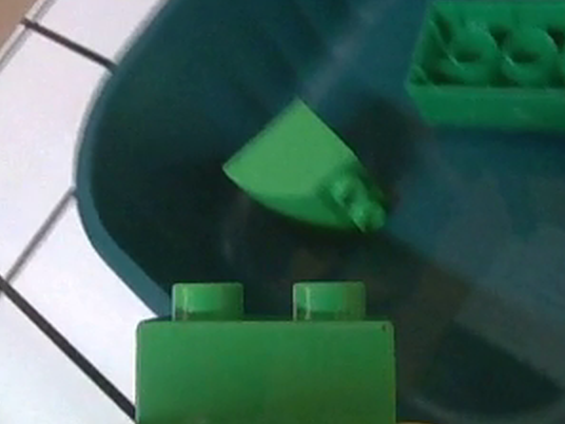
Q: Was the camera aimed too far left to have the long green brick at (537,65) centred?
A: Yes
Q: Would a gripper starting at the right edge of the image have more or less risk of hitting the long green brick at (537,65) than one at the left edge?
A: More
